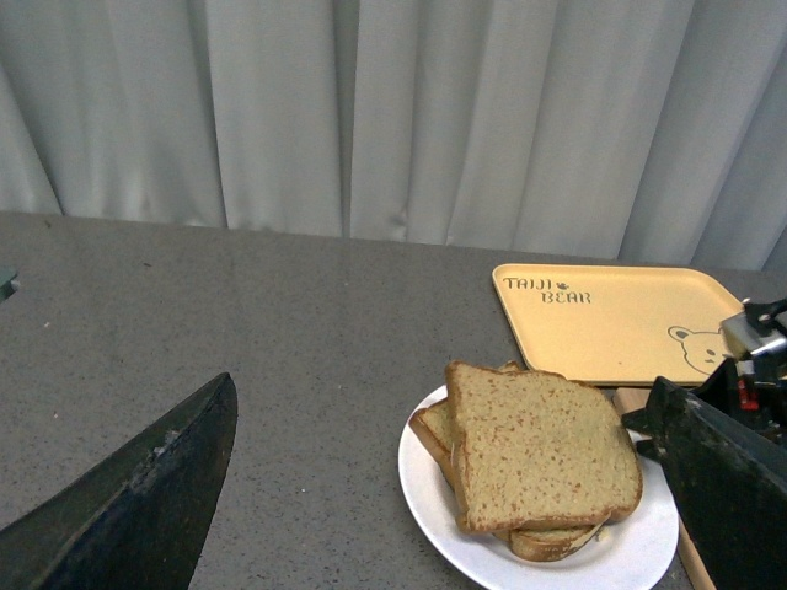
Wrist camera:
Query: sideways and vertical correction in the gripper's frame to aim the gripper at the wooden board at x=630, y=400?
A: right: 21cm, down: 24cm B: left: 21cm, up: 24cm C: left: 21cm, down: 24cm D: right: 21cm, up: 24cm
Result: A
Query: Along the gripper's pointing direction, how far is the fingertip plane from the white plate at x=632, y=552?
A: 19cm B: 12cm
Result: B
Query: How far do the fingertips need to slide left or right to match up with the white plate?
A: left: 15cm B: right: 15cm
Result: B
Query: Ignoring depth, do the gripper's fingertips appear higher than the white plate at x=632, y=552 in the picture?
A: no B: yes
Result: B
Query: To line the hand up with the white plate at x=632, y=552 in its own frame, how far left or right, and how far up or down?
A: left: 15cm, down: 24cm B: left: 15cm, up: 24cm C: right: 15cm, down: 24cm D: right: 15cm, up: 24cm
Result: C
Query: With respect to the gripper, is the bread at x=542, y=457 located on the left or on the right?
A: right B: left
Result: A
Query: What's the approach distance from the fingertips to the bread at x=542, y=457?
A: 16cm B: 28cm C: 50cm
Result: A
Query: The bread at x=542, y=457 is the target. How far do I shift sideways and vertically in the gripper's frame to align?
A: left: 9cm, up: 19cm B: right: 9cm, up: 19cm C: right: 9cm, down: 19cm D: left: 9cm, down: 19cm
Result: C
